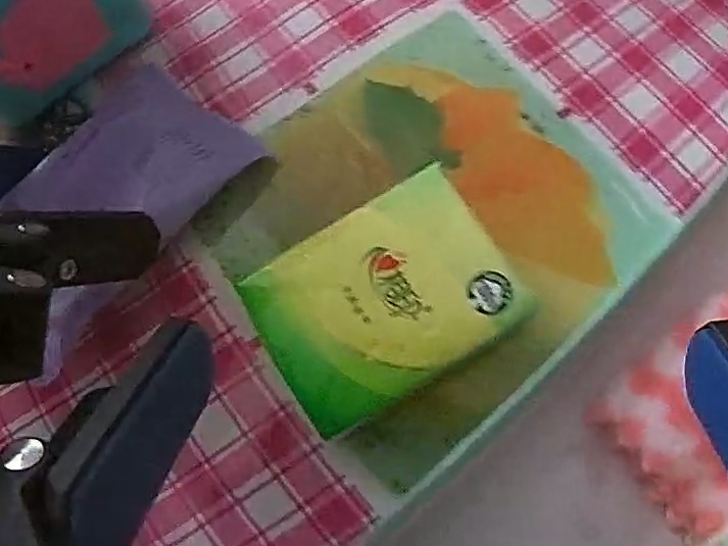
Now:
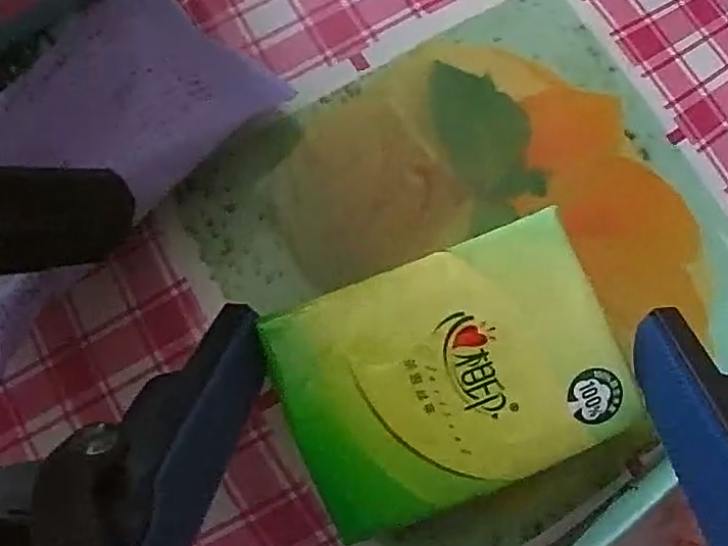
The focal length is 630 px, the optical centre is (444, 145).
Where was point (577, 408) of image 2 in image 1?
[477, 303]
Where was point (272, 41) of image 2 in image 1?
[244, 81]
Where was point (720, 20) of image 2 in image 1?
[601, 19]
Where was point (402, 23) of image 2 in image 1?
[341, 57]
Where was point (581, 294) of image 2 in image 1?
[475, 222]
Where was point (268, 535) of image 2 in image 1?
[264, 448]
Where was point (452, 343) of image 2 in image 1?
[375, 269]
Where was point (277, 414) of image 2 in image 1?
[263, 352]
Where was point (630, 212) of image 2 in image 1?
[529, 173]
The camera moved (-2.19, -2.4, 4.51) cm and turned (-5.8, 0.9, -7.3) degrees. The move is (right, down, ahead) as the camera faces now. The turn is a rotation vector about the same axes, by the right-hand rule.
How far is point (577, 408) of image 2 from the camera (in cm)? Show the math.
Same point in image 1: (477, 303)
Lens distortion: too large to triangulate
Estimated depth ~ 10.7 cm
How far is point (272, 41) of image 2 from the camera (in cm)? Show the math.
Same point in image 1: (244, 81)
Lens distortion: too large to triangulate
Estimated depth ~ 15.6 cm
